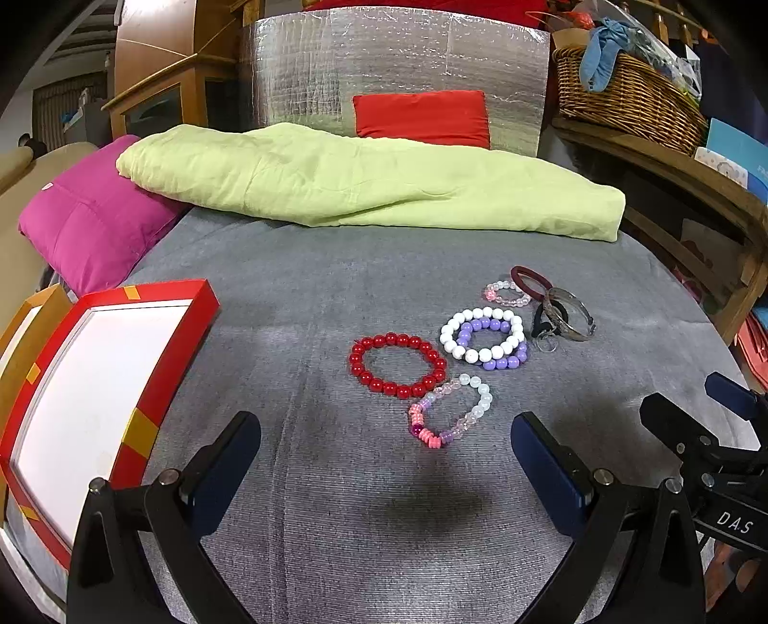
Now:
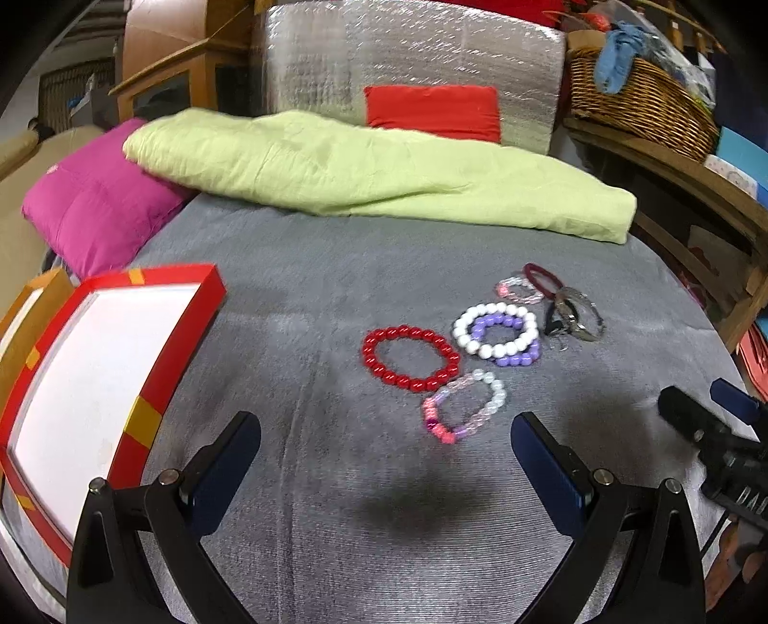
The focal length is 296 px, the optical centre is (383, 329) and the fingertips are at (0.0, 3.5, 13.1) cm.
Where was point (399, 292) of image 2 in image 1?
[386, 300]
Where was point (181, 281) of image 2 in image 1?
[175, 296]
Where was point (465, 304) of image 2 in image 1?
[452, 310]
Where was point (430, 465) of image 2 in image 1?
[417, 469]
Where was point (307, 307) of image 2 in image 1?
[297, 319]
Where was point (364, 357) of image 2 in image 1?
[351, 366]
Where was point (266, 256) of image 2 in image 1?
[256, 269]
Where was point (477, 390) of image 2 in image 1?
[464, 394]
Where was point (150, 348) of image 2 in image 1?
[145, 362]
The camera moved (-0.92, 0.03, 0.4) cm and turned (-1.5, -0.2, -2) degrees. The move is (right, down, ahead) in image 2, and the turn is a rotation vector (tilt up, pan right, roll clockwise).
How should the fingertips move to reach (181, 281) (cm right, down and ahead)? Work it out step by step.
In image 1: (175, 296)
Lens distortion: too large to triangulate
Depth ≈ 22.7 cm
Right of the camera ≈ -18.9 cm
Down from the camera ≈ -4.6 cm
Offset = (right, down, depth) - fingertips = (-18.9, -4.6, 22.7) - (0.0, 3.5, 13.1) = (-18.9, -8.1, 9.6) cm
Is that point where the fingertips would close? no
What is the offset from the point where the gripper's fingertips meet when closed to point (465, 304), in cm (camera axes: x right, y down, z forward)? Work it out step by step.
In image 1: (452, 310)
Lens distortion: too large to triangulate
Depth ≈ 24.8 cm
Right of the camera ≈ 7.1 cm
Down from the camera ≈ -2.2 cm
Offset = (right, down, depth) - fingertips = (7.1, -2.2, 24.8) - (0.0, 3.5, 13.1) = (7.1, -5.7, 11.7) cm
Is that point where the fingertips would close? no
